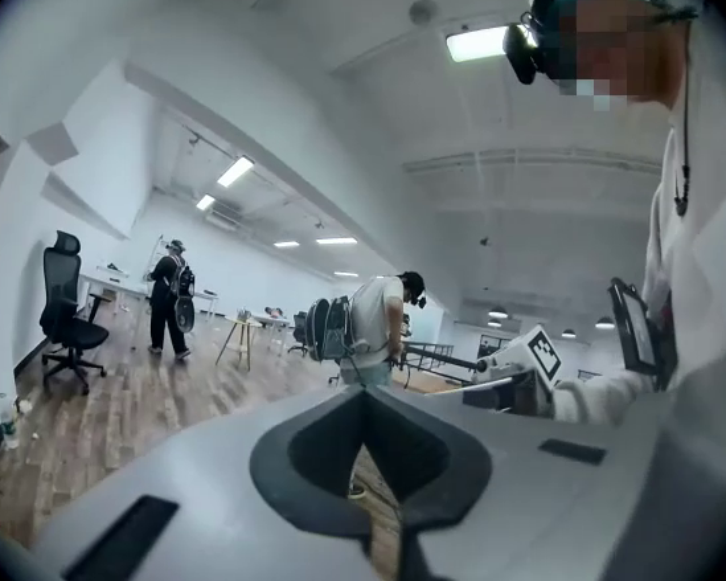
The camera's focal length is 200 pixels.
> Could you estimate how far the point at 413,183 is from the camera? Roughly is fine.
roughly 2.76 metres
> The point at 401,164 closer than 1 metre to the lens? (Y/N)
N
